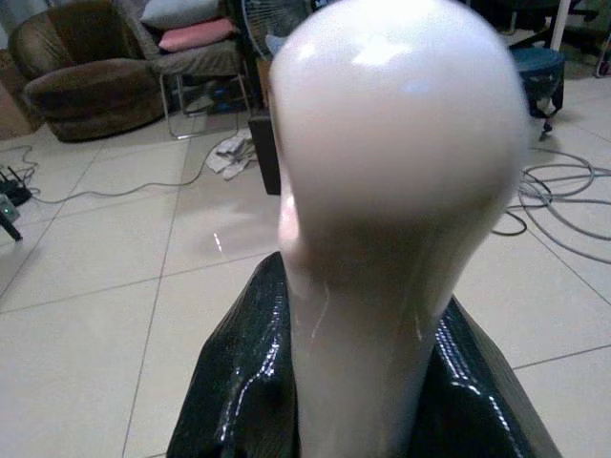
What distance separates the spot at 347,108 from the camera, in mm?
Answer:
Approximately 59 millimeters
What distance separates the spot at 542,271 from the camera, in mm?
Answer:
Approximately 906 millimeters
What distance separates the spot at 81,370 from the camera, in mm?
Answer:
Approximately 895 millimeters
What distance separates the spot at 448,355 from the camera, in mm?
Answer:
Approximately 63 millimeters
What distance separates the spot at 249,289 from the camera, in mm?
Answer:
Approximately 87 millimeters
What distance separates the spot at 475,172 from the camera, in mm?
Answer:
Approximately 62 millimeters
